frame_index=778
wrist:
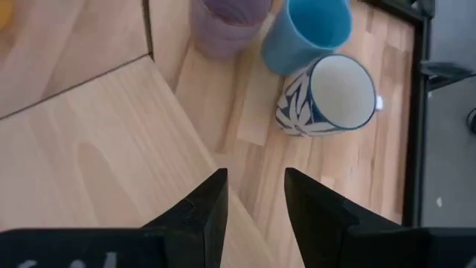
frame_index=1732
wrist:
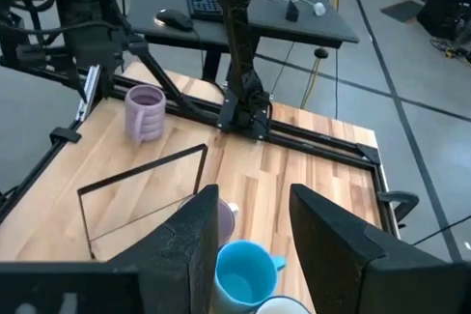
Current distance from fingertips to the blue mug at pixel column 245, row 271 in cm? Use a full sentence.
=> The gap from the gripper tips to the blue mug at pixel column 245, row 271 is around 39.6 centimeters.
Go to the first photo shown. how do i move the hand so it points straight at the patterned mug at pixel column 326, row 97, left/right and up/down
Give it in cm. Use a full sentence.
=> To aim the arm at the patterned mug at pixel column 326, row 97, jog it 8.7 centimeters right and 0.4 centimeters up.
